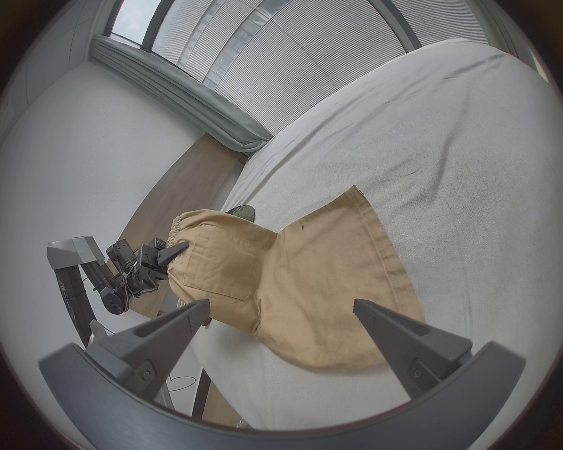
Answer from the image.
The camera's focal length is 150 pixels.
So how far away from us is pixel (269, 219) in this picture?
Depth: 45.2 cm.
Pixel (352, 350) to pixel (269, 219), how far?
About 37.5 cm, straight-line.
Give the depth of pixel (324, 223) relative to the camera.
Close to 26.5 cm.
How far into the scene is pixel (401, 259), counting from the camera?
I'd estimate 15.4 cm.
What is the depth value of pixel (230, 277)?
25.7 cm from the camera.
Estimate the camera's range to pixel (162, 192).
The camera is 84.9 cm from pixel (162, 192).
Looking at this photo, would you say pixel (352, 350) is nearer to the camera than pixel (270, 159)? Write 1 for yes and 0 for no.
1
